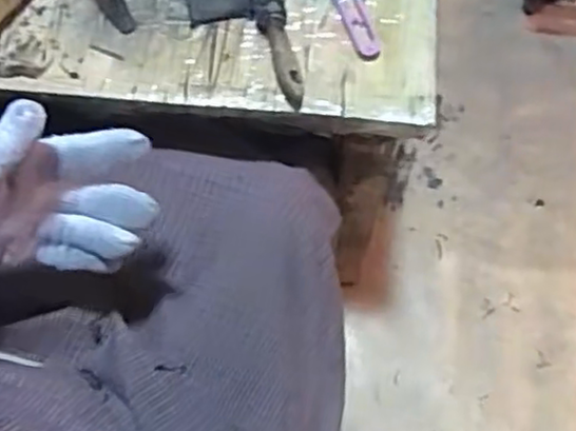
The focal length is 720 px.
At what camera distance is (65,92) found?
0.575 m

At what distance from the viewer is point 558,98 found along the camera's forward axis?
1.113 metres

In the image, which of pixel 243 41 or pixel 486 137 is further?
pixel 486 137

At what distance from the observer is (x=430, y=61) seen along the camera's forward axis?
0.577m

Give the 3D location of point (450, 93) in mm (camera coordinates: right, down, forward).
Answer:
(262, -197, 1132)

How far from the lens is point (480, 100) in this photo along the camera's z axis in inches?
44.43

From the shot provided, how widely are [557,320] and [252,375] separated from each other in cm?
63.4

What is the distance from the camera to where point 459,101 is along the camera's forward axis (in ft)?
3.687

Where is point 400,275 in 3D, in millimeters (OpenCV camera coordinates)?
(161, 86, 1024)

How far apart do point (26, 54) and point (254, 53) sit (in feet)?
0.588

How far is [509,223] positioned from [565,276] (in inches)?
4.34

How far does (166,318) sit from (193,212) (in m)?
0.100

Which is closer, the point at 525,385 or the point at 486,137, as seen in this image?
the point at 525,385

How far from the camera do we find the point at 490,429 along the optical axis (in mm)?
953

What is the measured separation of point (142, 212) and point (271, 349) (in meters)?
0.141

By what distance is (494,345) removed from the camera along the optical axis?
98.6cm

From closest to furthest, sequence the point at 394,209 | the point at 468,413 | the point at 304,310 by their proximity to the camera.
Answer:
the point at 304,310, the point at 468,413, the point at 394,209

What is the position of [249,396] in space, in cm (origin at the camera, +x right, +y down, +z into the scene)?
(-2.5, 12.3, 49.9)

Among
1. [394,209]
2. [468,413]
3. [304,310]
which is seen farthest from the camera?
[394,209]

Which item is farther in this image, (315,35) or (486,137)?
(486,137)

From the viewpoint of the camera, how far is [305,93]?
571 millimetres

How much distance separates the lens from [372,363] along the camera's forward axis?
0.993 meters

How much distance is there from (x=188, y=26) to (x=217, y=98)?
7.3 centimetres
